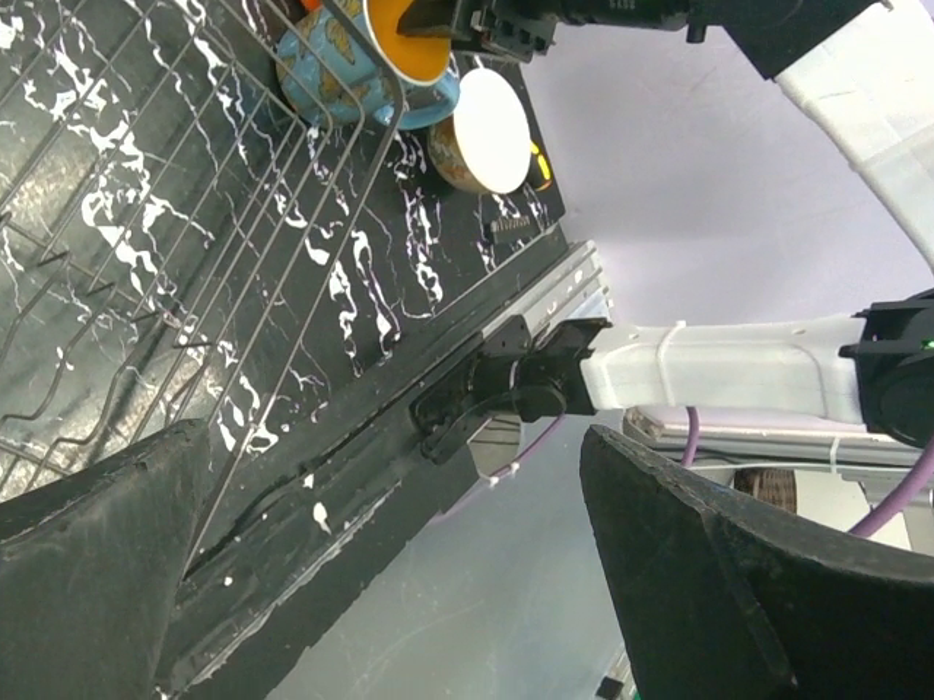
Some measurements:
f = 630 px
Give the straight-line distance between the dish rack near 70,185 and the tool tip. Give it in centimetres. 34.1 cm
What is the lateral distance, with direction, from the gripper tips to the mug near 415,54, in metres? right: 0.012 m
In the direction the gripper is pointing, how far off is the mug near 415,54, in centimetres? 38.9 cm
